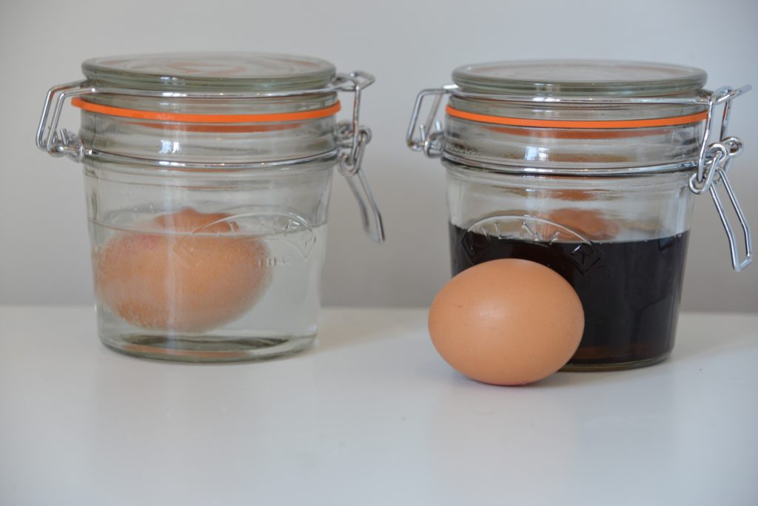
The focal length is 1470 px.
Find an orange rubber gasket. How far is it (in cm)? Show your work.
Pixel: (206, 117)
Edges: (71, 103), (333, 115)
Size in the image = sqrt((333 - 71)^2 + (115 - 103)^2) = 262 px
Physical size ≈ 9.3 cm
Distance = focal length * physical size / size in the image = 1470 * 9.3 / 262 = 52.2 cm
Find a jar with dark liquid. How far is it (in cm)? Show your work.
Pixel: (586, 185)
Edges: (455, 69), (683, 276)
Size in the image = sqrt((683 - 455)^2 + (276 - 69)^2) = 308 px
Physical size ≈ 11.1 cm
Distance = focal length * physical size / size in the image = 1470 * 11.1 / 308 = 53.0 cm
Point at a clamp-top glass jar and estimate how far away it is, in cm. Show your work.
Pixel: (209, 195)
Edges: (206, 359), (212, 56)
Size in the image = sqrt((212 - 206)^2 + (359 - 56)^2) = 303 px
Physical size ≈ 11.1 cm
Distance = focal length * physical size / size in the image = 1470 * 11.1 / 303 = 53.9 cm
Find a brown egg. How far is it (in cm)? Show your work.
Pixel: (181, 273)
Edges: (95, 277), (267, 268)
Size in the image = sqrt((267 - 95)^2 + (277 - 268)^2) = 172 px
Physical size ≈ 6.3 cm
Distance = focal length * physical size / size in the image = 1470 * 6.3 / 172 = 53.8 cm
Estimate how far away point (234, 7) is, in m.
0.649
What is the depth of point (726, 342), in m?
0.587
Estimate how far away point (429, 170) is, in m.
0.675
